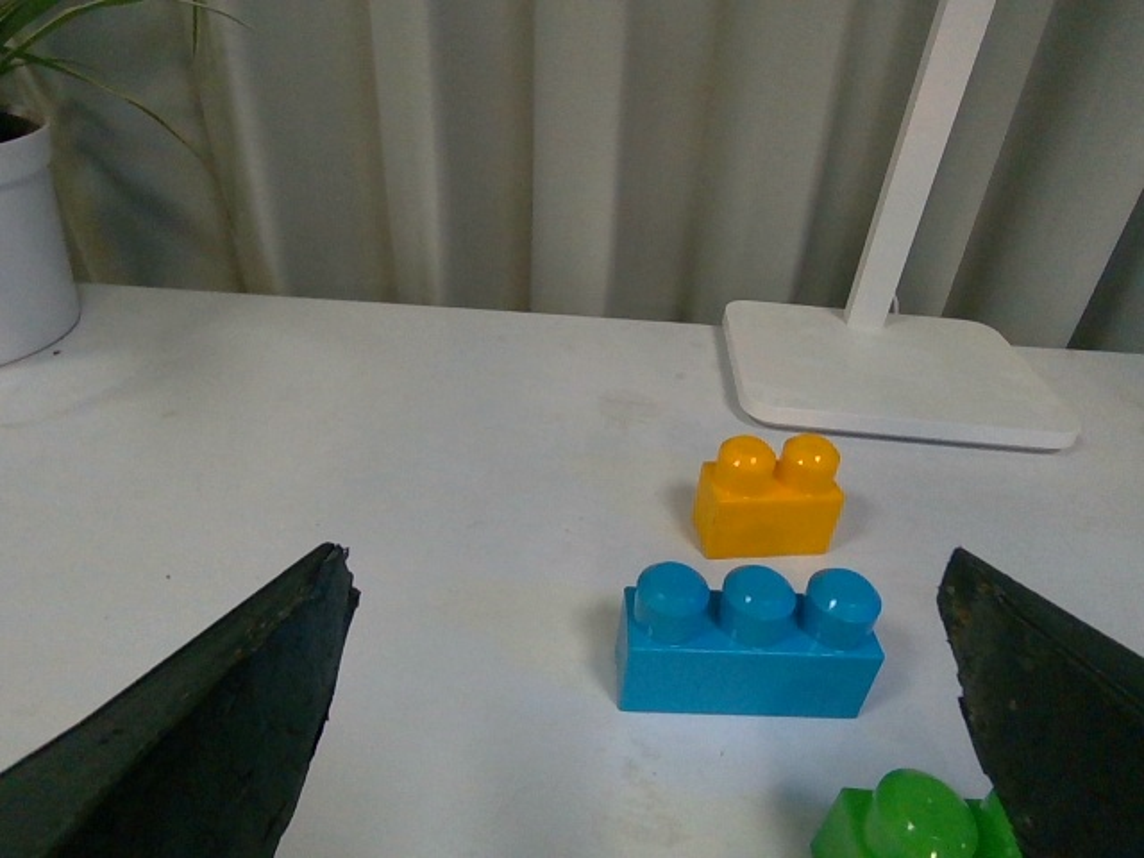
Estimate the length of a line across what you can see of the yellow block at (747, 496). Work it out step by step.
Real size ≈ 7.1 cm
Endpoints: (696, 496), (844, 496)
Size in the image = 844 − 696 = 148 px
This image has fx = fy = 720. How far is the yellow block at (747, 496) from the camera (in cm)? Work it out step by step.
Distance = focal length × real size / size in the image = 720 × 7.1 / 148 = 34.5 cm
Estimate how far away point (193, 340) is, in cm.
52.8
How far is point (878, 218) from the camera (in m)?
0.505
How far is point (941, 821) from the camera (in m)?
0.195
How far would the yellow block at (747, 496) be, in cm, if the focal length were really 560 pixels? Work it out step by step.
Distance = focal length × real size / size in the image = 560 × 7.1 / 148 = 26.9 cm
